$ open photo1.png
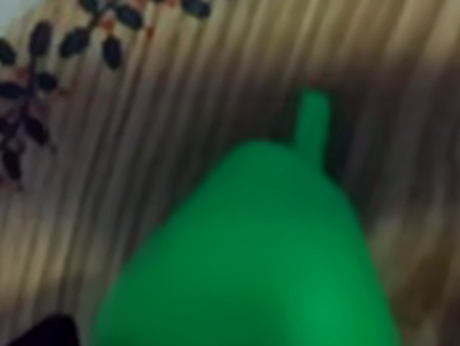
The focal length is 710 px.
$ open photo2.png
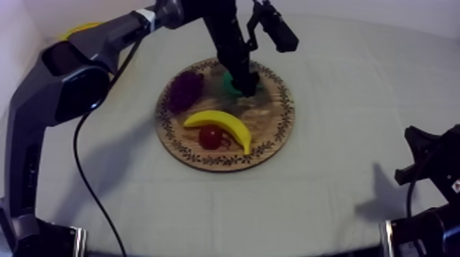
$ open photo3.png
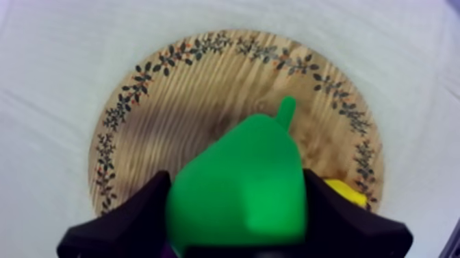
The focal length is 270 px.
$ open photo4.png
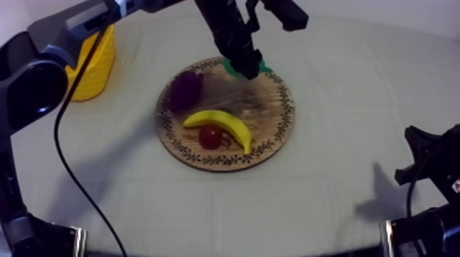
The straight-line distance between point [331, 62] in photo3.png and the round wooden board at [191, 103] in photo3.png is 14.8 centimetres.
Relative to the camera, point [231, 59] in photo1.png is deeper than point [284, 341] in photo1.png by 5.1 centimetres.
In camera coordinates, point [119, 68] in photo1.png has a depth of 18.2 centimetres.
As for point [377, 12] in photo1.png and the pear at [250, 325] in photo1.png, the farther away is point [377, 12] in photo1.png.
